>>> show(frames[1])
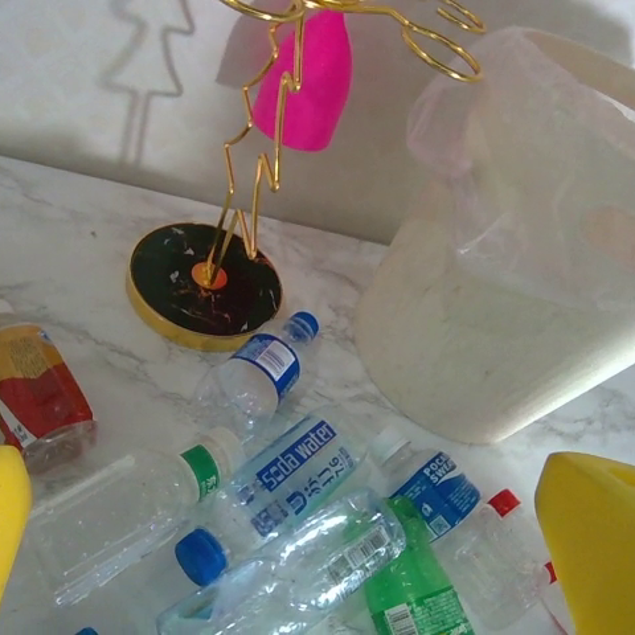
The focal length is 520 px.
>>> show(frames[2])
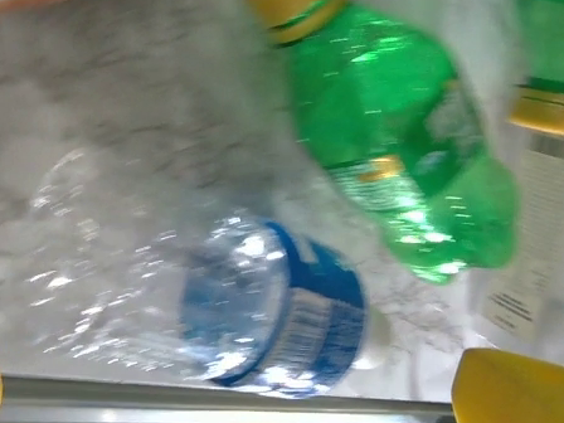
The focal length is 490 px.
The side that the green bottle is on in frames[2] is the right.
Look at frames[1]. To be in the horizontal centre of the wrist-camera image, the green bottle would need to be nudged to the left.
